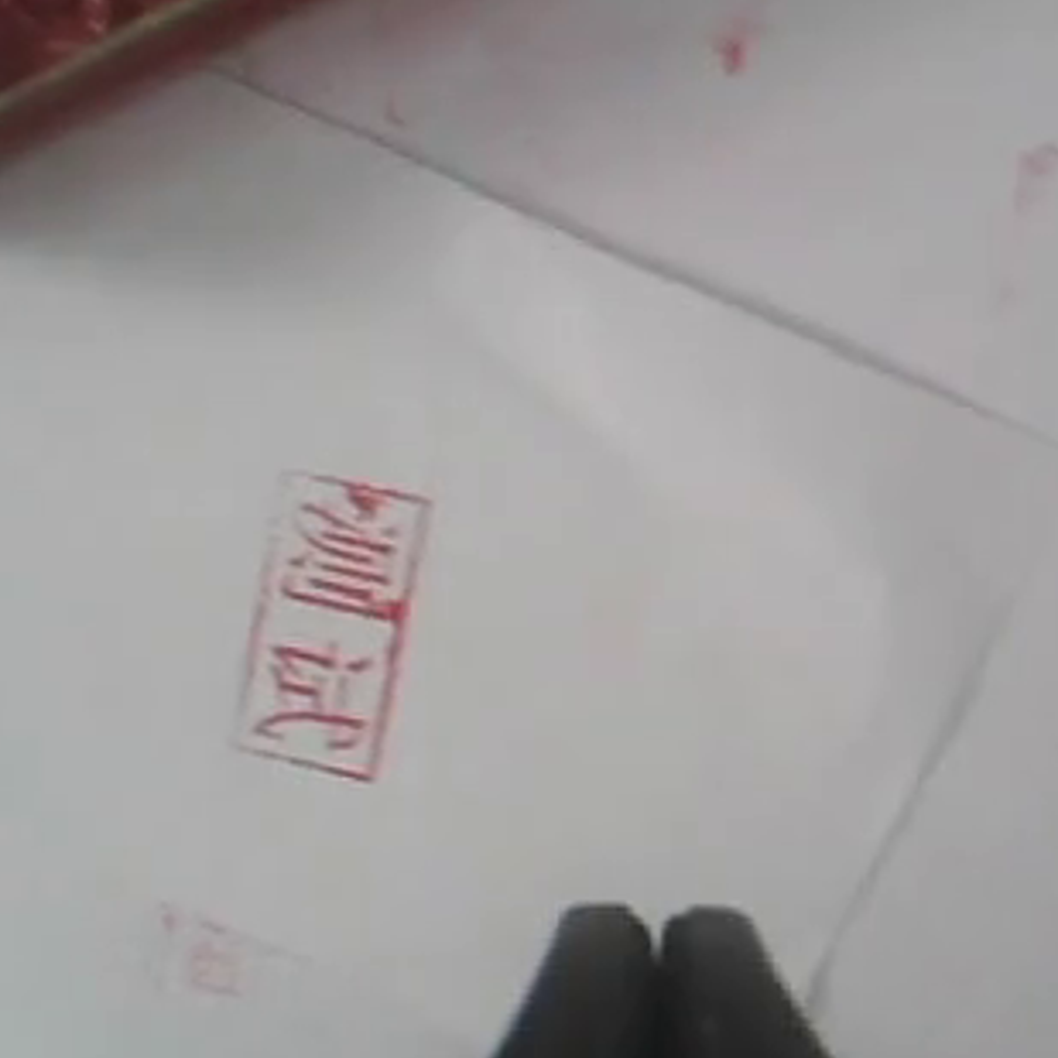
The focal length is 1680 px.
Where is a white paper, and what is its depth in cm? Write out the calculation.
Position in the image: (388, 566)
Edges: (258, 932), (567, 237)
Size in pixels = √((567 - 258)² + (932 - 237)²) = 761 px
True size ≈ 10.2 cm
Distance from the camera = focal length · true size / size in pixels = 1680 · 10.2 / 761 = 22.5 cm
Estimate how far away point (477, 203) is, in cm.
21.1
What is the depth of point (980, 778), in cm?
21.6
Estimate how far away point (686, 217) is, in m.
0.209
